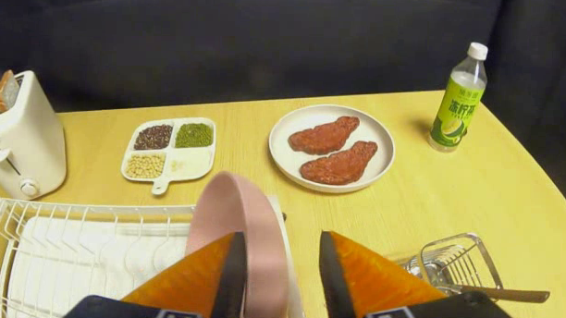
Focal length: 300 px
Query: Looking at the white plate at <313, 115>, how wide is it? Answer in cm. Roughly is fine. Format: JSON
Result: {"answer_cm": 20}
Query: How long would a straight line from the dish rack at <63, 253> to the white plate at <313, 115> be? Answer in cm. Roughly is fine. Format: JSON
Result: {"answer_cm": 49}
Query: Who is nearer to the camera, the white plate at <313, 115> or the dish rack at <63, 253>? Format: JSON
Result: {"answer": "dish rack"}
